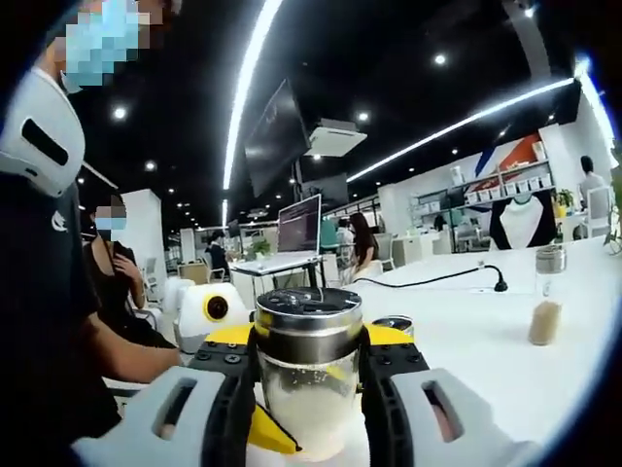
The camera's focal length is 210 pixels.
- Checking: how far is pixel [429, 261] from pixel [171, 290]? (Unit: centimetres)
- 105.0 centimetres
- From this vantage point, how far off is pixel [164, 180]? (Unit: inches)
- 155.4 inches
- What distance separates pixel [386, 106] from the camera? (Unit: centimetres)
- 273.0 centimetres
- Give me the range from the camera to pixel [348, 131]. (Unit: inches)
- 113.9 inches
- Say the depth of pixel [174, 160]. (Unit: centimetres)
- 328.7 centimetres
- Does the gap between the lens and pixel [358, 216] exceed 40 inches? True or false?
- true
